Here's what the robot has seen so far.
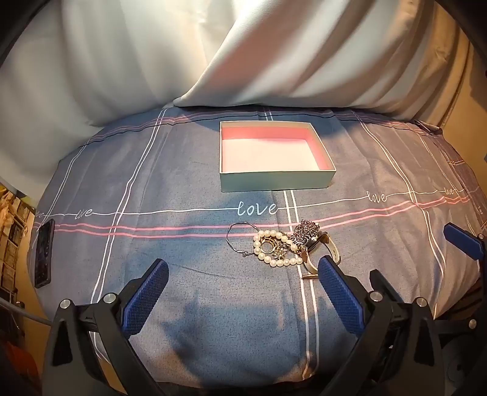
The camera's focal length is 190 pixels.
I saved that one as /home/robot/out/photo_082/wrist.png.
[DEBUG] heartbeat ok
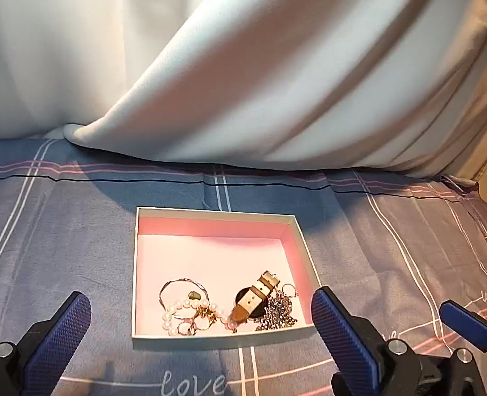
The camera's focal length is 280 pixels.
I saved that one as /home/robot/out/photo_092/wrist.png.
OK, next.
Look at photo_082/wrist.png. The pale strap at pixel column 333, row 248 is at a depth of 0.25 m.
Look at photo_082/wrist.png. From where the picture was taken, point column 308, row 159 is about 0.37 m away.
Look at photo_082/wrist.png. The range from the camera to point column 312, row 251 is 0.26 m.
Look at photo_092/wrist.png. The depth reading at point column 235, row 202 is 0.41 m.
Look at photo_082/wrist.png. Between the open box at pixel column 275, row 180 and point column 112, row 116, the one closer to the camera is the open box at pixel column 275, row 180.
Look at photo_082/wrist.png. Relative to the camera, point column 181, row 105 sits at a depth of 0.46 m.
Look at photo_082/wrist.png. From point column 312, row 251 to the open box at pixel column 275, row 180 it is 0.13 m.
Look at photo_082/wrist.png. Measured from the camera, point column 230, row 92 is 0.38 m away.
